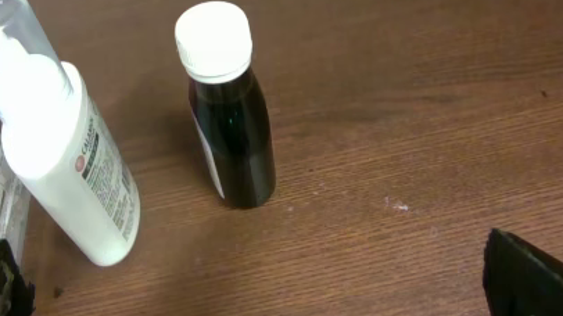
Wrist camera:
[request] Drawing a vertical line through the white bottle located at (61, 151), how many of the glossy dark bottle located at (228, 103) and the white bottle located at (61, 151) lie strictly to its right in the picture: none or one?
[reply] One
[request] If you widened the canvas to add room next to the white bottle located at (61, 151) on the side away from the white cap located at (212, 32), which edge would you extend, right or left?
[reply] Left
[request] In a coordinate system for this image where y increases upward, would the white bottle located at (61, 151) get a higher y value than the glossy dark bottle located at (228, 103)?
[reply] No
